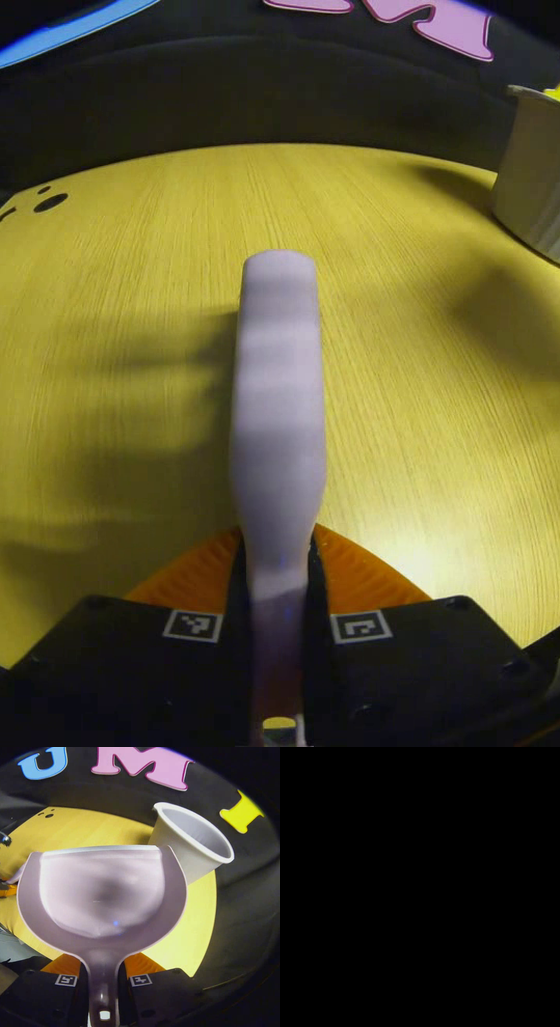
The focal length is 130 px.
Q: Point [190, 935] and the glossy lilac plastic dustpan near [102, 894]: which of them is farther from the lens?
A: point [190, 935]
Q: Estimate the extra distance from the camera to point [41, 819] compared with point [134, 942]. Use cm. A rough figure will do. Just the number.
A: 30
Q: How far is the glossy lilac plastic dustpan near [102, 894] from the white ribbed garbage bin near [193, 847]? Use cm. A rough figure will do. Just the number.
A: 18
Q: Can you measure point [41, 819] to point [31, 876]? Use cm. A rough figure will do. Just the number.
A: 62
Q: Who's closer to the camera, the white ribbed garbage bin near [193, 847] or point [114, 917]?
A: point [114, 917]
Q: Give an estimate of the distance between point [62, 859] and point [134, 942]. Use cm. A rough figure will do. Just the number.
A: 16
